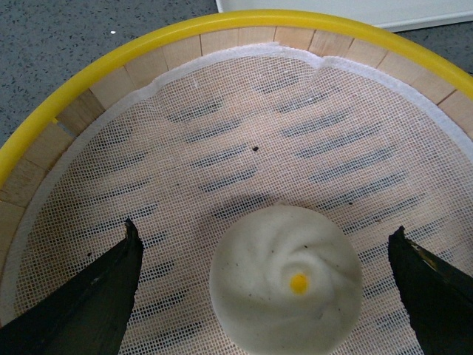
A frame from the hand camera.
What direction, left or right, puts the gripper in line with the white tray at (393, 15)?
Right

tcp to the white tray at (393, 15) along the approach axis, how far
167mm

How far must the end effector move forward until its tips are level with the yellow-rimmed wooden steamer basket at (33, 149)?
24mm

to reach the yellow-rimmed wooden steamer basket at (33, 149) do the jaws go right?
No

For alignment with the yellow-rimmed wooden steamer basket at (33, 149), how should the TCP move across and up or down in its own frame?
Left 85mm, up 25mm

